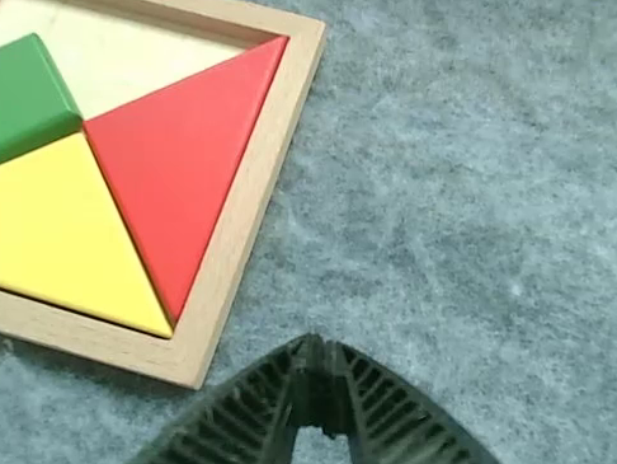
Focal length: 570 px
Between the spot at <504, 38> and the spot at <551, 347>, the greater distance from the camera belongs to the spot at <504, 38>.
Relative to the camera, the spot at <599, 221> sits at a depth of 16 cm.
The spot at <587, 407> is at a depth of 15 cm.
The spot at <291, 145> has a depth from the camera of 18 cm.
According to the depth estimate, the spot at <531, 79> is 19 cm from the camera.
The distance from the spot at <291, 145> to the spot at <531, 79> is 8 cm.
